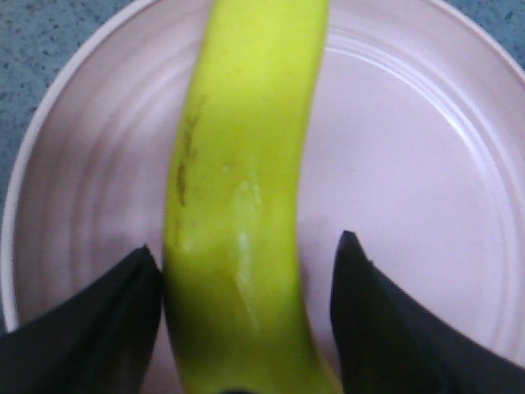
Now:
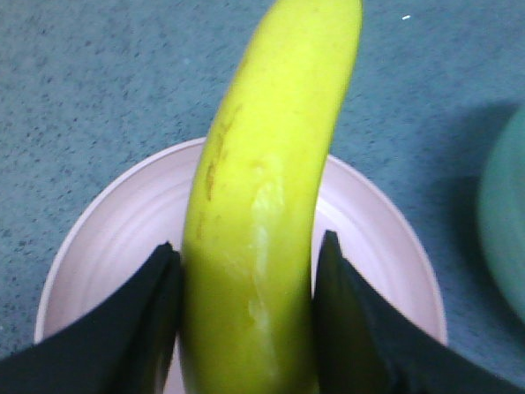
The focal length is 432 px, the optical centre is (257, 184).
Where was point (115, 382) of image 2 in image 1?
on the gripper
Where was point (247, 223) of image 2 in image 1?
moved
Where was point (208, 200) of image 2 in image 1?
moved
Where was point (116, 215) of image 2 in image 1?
[126, 65]
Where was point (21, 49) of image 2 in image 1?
out of view
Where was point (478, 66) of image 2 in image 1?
out of view
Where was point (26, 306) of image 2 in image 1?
out of view
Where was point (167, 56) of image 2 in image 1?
out of view
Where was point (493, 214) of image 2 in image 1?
out of view
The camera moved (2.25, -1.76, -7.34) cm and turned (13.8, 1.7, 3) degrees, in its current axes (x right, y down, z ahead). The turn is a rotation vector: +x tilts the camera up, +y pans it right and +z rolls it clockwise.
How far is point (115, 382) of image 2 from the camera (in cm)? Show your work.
Same point in image 1: it moves with the camera, so can't triangulate
Depth ~ 6.7 cm
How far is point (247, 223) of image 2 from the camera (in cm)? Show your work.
Same point in image 1: it moved, so can't triangulate
Depth ~ 10.9 cm
